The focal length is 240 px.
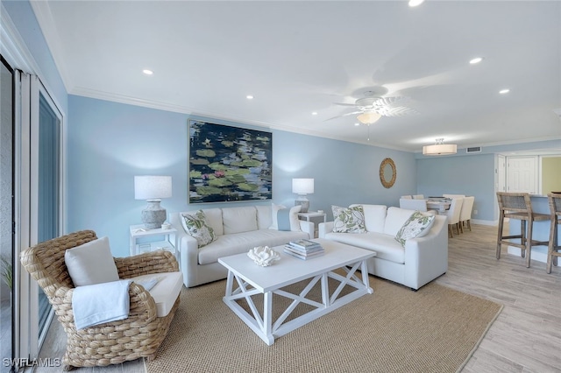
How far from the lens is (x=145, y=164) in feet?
10.7

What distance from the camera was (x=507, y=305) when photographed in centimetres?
229

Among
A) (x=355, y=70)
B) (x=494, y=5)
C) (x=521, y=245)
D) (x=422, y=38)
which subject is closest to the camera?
(x=494, y=5)

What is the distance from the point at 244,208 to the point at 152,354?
2.34m

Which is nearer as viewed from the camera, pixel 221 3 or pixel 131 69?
pixel 221 3

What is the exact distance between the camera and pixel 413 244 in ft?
8.36

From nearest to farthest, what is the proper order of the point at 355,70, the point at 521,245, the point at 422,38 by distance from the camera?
the point at 422,38, the point at 355,70, the point at 521,245

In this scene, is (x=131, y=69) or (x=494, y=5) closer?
(x=494, y=5)

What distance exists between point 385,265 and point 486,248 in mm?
2893

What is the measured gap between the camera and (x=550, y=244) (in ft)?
10.1

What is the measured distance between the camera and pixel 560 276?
298 cm

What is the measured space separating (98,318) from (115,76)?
7.79 feet

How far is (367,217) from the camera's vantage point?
357 cm

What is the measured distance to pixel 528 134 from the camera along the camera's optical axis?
538 cm

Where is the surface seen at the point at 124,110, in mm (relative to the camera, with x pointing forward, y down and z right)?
(3113, -1000, -2052)

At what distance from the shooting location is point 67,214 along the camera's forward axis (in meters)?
2.77

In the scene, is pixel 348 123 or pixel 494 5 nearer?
pixel 494 5

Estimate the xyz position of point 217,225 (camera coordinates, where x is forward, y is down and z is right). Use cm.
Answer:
(342, 56, -91)

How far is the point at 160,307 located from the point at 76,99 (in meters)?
2.77

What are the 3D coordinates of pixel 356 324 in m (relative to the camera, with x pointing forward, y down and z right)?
(1.97, 1.15, 0.63)

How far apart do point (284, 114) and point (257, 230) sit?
1943 millimetres

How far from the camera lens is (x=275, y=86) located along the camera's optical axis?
2785 mm

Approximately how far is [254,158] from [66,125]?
2.52 m
